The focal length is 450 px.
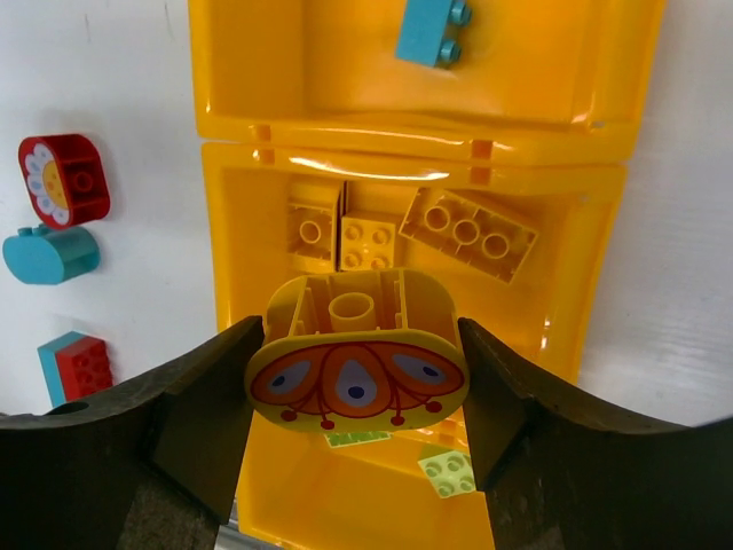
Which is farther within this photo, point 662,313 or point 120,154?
point 120,154

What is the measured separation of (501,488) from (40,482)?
0.268ft

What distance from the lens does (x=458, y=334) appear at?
0.137m

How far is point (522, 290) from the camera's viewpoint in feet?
0.811

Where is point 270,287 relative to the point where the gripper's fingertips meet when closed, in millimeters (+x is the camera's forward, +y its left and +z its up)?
(104, 54, 10)

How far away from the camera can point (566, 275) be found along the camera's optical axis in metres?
0.198

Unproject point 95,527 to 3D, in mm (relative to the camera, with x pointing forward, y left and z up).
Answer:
(65, 41, -37)

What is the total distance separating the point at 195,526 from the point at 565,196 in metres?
0.177

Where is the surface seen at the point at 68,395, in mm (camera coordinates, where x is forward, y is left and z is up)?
(378, 262, -106)

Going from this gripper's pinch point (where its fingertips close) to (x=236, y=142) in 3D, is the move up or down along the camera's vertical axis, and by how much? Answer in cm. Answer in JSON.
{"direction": "up", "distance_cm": 7.4}

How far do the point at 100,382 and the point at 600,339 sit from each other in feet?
1.302

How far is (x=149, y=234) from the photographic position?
328 mm

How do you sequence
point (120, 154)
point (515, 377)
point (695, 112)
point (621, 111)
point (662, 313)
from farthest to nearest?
point (120, 154)
point (662, 313)
point (695, 112)
point (621, 111)
point (515, 377)

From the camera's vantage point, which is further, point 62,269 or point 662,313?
point 62,269

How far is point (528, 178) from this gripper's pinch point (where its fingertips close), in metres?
0.080

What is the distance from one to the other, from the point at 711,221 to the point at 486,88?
0.408 ft

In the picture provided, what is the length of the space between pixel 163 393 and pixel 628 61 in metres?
0.187

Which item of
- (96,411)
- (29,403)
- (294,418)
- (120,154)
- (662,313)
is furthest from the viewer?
(29,403)

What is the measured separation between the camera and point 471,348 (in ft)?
0.410

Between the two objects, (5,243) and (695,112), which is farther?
(5,243)

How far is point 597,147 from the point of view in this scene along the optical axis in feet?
0.558

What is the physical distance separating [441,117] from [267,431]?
20.6cm

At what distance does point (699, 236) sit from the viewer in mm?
214

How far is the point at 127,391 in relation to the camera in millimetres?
86

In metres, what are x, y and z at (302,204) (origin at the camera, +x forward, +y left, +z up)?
(0.249, 0.041, 0.037)

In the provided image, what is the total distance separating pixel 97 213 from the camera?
32.6 centimetres

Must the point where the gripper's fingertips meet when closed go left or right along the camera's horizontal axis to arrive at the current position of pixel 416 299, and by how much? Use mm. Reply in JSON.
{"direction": "right", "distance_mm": 18}
